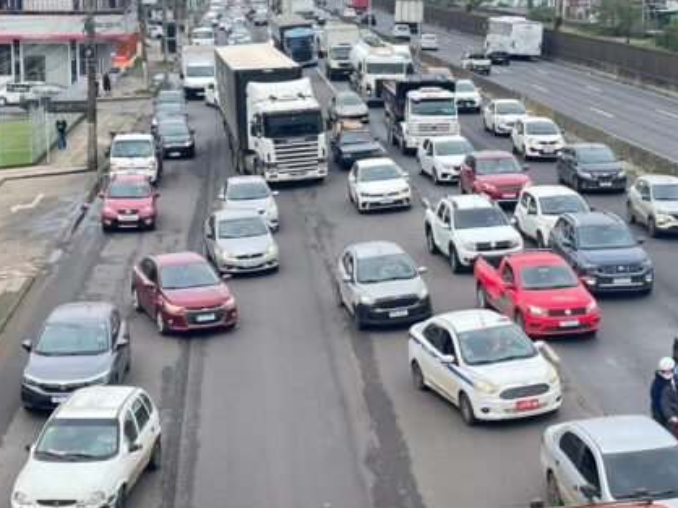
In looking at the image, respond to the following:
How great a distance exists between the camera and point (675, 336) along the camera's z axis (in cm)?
2467

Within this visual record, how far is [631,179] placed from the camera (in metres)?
44.1

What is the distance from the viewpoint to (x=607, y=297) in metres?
28.4

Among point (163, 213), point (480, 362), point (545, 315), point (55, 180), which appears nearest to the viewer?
point (480, 362)

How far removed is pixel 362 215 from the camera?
132 ft

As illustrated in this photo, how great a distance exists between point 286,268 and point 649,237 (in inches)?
359

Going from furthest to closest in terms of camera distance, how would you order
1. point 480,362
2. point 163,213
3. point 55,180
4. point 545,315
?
point 55,180, point 163,213, point 545,315, point 480,362

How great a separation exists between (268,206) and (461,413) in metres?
16.8

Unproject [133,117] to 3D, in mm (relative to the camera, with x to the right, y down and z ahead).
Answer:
(-10581, -7030, 71609)

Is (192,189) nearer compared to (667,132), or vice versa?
(192,189)

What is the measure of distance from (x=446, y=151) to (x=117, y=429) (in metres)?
27.6

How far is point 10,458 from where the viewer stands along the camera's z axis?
20631 mm

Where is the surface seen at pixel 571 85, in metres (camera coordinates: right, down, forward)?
(13.10, -9.49, 77.66)

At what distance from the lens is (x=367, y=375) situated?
948 inches

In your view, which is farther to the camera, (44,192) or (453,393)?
(44,192)

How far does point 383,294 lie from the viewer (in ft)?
87.5

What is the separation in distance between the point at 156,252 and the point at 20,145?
27.5 m

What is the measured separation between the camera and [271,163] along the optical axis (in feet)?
146

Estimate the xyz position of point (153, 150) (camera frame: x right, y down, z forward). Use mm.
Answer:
(-6333, -3542, 47356)

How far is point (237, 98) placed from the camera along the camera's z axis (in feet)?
151

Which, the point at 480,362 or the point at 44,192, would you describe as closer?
the point at 480,362

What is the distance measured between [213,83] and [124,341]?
51.6m

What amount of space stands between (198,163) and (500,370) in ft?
109
